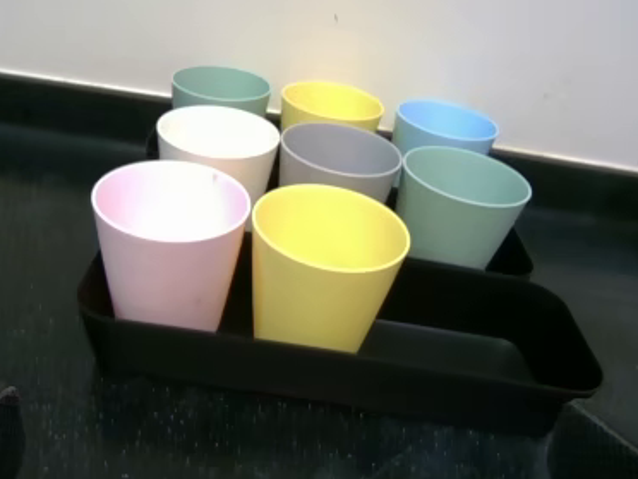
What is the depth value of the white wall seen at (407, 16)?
The camera sees the white wall seen at (407, 16) at a depth of 443 mm.
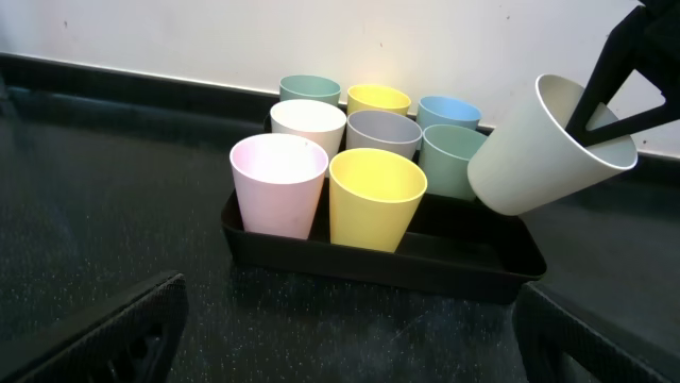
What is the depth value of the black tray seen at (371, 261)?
The camera sees the black tray seen at (371, 261) at a depth of 266 mm.
